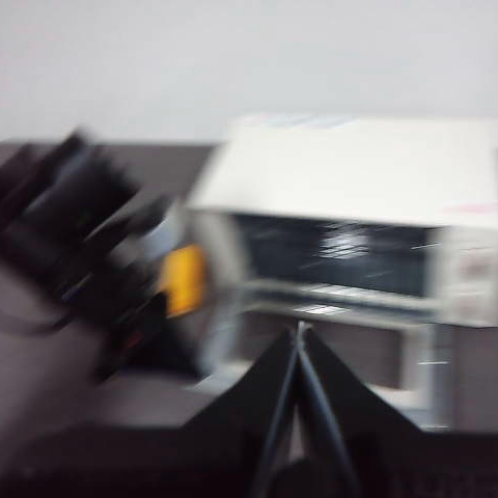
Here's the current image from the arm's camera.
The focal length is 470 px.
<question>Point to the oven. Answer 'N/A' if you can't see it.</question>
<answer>column 365, row 176</answer>
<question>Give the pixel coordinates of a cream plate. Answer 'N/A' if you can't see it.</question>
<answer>N/A</answer>
